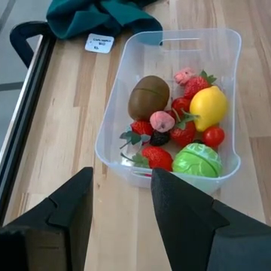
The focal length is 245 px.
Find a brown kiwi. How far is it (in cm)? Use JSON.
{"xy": [148, 95], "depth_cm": 30.9}
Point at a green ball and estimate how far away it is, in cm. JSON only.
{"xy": [198, 160], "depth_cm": 24.1}
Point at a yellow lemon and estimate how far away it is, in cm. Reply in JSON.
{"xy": [208, 107], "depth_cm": 28.2}
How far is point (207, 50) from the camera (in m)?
0.382
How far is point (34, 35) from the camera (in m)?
0.497
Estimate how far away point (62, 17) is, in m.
0.471
